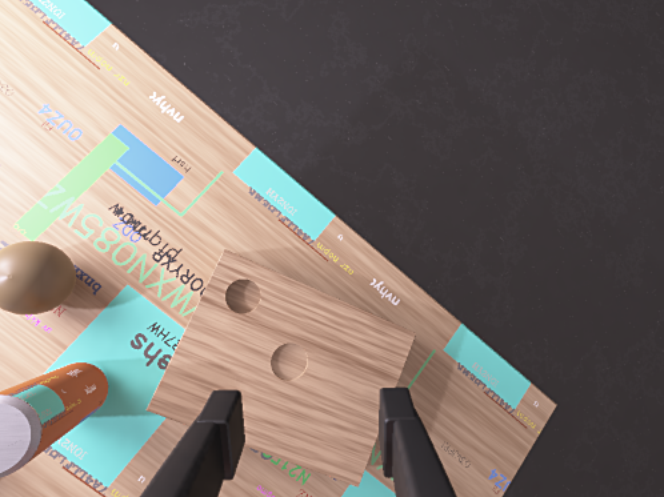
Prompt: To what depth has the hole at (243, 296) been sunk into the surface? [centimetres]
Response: 1.2 centimeters.

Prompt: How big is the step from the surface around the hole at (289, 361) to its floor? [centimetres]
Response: 0.5 centimeters.

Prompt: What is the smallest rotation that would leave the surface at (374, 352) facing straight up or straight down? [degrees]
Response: 0°.

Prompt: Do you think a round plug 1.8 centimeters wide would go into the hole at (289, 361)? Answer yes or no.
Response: Yes.

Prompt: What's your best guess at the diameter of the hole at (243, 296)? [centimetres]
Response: 3.3 centimeters.

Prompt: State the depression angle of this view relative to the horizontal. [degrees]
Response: 78°.

